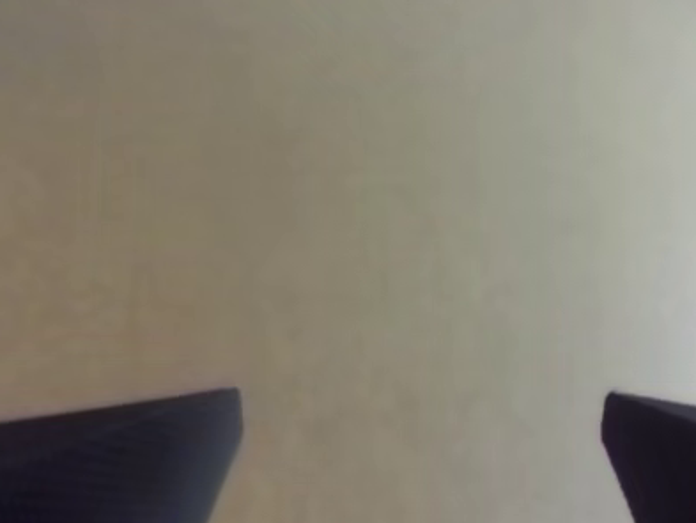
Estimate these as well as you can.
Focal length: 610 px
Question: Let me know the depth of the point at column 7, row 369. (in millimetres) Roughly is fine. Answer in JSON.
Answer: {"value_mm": 224}

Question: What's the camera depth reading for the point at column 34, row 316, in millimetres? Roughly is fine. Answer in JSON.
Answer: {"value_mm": 235}

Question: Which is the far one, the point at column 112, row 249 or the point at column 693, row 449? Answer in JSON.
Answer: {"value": "point at column 112, row 249"}

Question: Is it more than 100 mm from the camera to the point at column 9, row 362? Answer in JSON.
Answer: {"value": true}

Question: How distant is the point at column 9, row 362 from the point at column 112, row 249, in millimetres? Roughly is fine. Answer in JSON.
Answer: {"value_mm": 68}

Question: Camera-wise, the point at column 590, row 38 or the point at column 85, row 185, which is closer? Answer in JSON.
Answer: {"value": "point at column 85, row 185"}

